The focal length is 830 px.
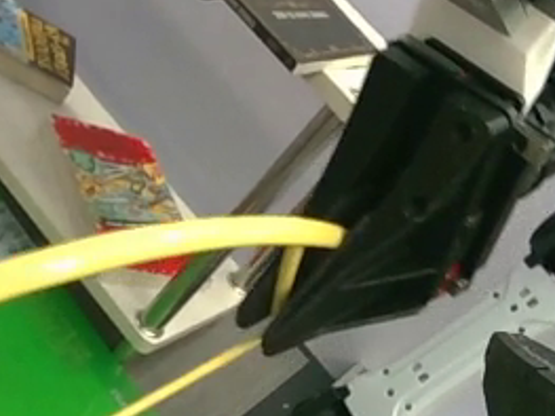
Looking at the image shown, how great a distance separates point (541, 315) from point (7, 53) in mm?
584

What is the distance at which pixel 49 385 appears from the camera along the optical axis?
693 millimetres

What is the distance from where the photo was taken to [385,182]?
1.083 feet

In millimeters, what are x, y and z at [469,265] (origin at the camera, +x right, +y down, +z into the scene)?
(81, 24, 351)

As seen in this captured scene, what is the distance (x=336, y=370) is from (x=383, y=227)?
2.452ft

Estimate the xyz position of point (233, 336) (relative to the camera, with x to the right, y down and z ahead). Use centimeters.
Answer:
(-5.0, 14.4, 92.0)

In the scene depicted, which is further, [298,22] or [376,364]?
[376,364]

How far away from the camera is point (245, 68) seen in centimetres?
104.3

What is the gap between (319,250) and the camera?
12.78 inches

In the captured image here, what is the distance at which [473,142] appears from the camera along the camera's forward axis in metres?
0.299

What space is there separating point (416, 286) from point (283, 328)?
63 millimetres

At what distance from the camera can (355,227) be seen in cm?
32.1

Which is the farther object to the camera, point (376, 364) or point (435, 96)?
point (376, 364)

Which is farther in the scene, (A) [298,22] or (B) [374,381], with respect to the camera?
(B) [374,381]

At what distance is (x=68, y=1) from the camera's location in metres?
1.125

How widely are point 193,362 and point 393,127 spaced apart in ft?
1.879

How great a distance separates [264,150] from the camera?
41.30 inches

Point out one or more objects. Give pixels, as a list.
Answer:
- hanger [74,262]
